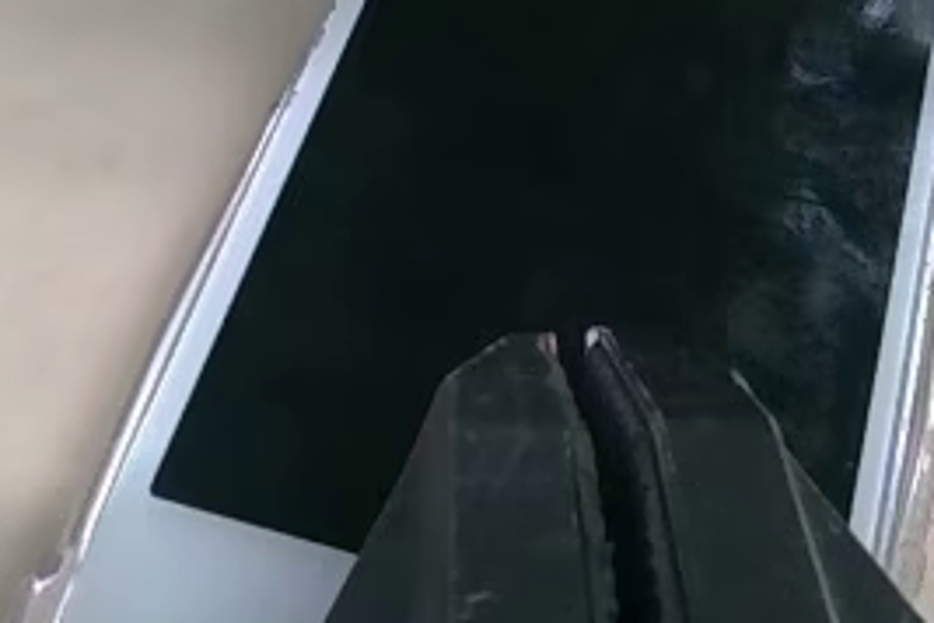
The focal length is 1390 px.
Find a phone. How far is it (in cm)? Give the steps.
Pixel: (638, 75)
Edges: (265, 135), (920, 460)
Apparent span = √((920 − 265)² + (460 − 135)²) = 731 px
Real span ≈ 6.2 cm
Depth = focal length × real span ÷ apparent span = 1390 × 6.2 ÷ 731 = 11.8 cm
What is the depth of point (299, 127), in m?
0.125
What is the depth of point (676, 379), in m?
0.089
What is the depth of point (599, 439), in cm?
8.3
